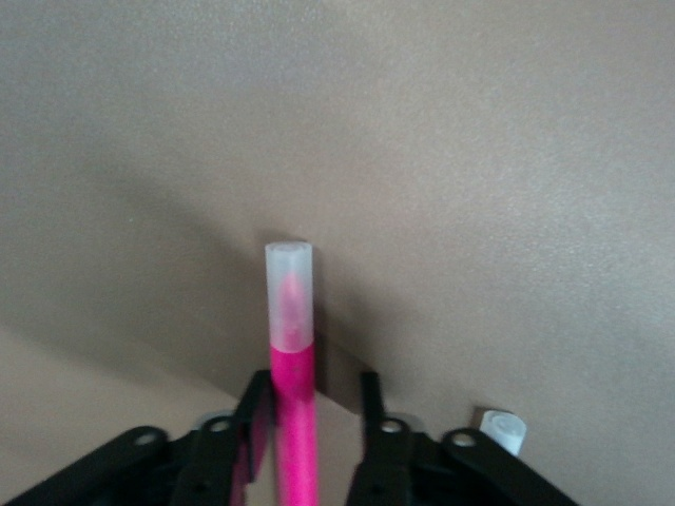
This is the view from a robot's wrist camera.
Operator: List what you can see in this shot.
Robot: A bright pink marker-like stick with a translucent cap, two black gripper fingers, a small white cylindrical end at the lower right, and a plain beige-grey surface.
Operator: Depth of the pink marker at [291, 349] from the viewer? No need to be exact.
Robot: The depth of the pink marker at [291, 349] is 14 cm.
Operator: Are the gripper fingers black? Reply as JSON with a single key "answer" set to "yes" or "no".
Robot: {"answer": "yes"}
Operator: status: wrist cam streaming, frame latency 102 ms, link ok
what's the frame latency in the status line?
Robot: The frame latency is 102 ms.
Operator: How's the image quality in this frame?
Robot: It's a bit soft and grainy, with dim lighting and shadows on the surface.
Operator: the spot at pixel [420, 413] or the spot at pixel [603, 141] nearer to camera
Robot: In this photo, of the spot at pixel [420, 413] and the spot at pixel [603, 141], the one closer to the camera is the spot at pixel [603, 141].
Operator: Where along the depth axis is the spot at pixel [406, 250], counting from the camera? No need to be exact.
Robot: The camera is separated from the spot at pixel [406, 250] by 14 cm.
